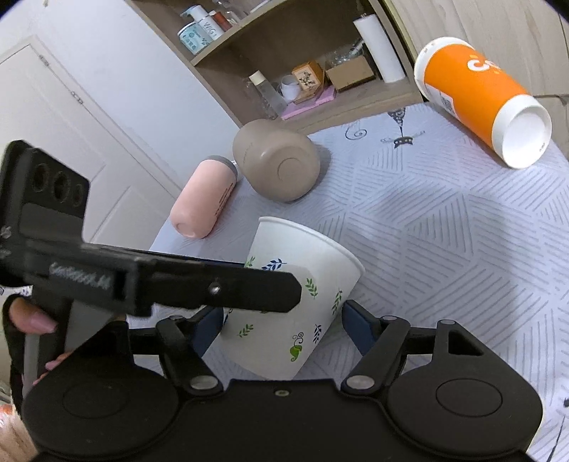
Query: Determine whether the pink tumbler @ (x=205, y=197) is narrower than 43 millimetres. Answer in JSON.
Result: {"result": false}
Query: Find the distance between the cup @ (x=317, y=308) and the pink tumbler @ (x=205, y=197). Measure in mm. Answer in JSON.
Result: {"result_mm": 250}
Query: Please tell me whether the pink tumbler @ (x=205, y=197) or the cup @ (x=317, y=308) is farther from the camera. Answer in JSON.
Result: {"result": "pink tumbler"}
